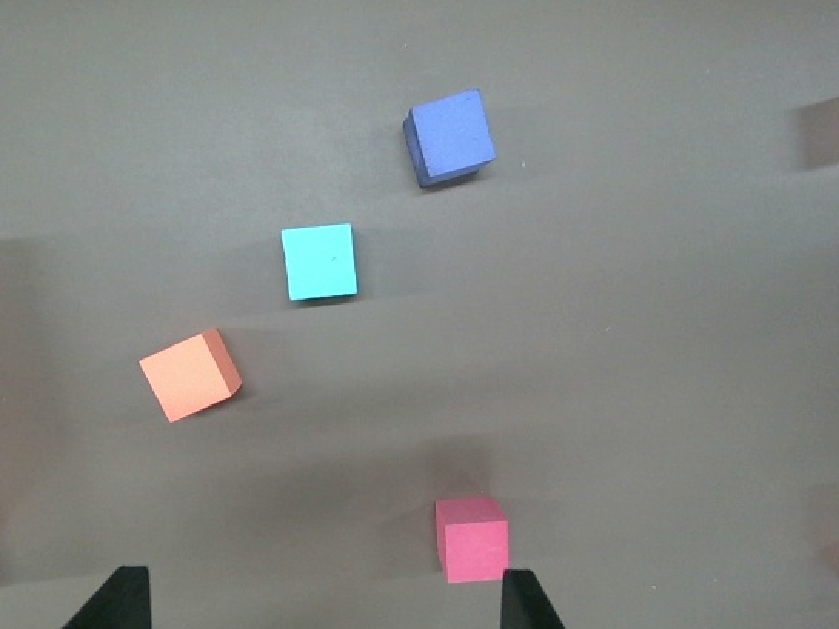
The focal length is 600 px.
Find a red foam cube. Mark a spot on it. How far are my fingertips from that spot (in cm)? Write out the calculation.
Where the fingertips would meet: at (329, 582), depth: about 16.4 cm
Red foam cube: at (473, 526), depth: about 54.5 cm
Forward = object depth - fingertip depth = 54.5 - 16.4 = 38.1 cm
Right of the fingertips: about 10.8 cm
Down from the fingertips: about 9.3 cm
Straight-line distance = sqrt(forward^2 + right^2 + down^2) = sqrt(38.1^2 + 10.8^2 + 9.3^2) = 40.7 cm
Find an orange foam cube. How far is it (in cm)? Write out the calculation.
Position in the image: (193, 374)
Opposite edges: (154, 392), (231, 358)
Span in the image = sqrt((231 - 154)^2 + (392 - 358)^2) = 84 px
True span: about 7.5 cm
Depth = focal length * true span / span in the image = 600 * 7.5 / 84 = 53.6 cm
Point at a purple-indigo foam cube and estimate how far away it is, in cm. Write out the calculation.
Position in the image: (448, 139)
Opposite edges: (438, 100), (459, 175)
Span in the image = sqrt((459 - 438)^2 + (175 - 100)^2) = 78 px
True span: about 6.3 cm
Depth = focal length * true span / span in the image = 600 * 6.3 / 78 = 48.5 cm
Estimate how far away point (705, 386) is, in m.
0.598
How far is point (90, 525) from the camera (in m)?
0.590
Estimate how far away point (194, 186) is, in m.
0.544
